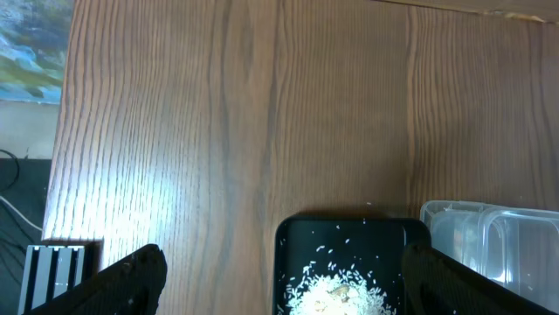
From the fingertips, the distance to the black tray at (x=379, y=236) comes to 12.3in.
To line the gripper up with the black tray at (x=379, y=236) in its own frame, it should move 5.1in to the right and 7.2in down.
